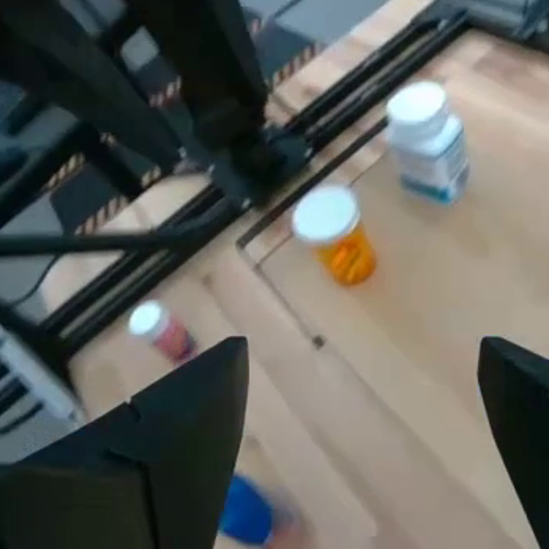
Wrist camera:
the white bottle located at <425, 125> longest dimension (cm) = 9
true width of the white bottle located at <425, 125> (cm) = 5
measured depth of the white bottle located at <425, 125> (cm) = 34
